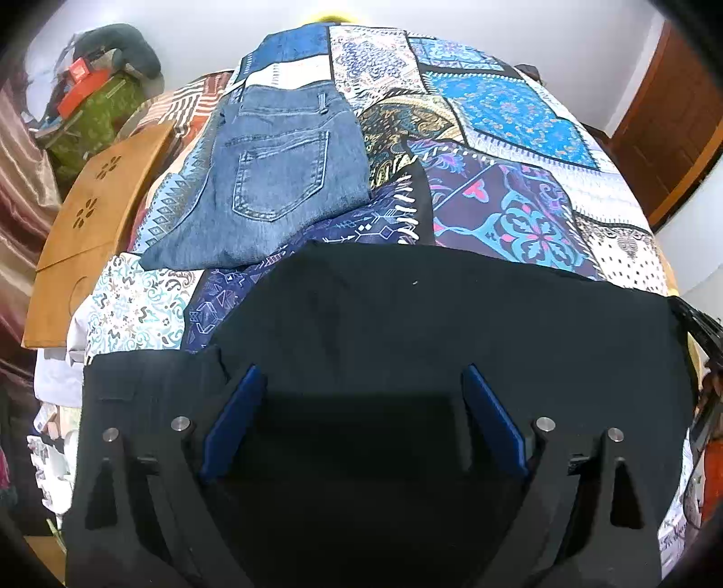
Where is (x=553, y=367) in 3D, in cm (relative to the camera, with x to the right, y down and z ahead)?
(9.4, 3.8, 11.0)

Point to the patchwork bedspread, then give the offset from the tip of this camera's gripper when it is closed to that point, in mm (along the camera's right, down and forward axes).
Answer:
(497, 135), offset (176, -237, 158)

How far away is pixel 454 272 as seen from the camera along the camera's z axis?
13.4cm

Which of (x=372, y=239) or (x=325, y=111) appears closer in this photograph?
(x=372, y=239)

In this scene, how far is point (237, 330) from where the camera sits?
142 mm

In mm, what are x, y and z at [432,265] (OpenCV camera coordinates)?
(35, -13, 135)

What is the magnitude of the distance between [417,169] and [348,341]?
6.06 inches

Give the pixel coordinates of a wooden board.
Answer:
(90, 227)

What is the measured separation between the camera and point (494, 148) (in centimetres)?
27.5

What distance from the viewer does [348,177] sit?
235mm

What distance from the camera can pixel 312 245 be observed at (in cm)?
15.1

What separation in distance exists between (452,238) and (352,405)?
4.83 inches

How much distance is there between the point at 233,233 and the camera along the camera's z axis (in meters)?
0.25

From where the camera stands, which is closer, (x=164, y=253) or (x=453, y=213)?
(x=453, y=213)

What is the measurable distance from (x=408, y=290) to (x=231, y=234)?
7.86 inches

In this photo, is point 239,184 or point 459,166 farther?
point 239,184

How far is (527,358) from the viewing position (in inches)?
4.50

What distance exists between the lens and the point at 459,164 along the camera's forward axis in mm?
206

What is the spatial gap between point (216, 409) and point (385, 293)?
0.289 feet
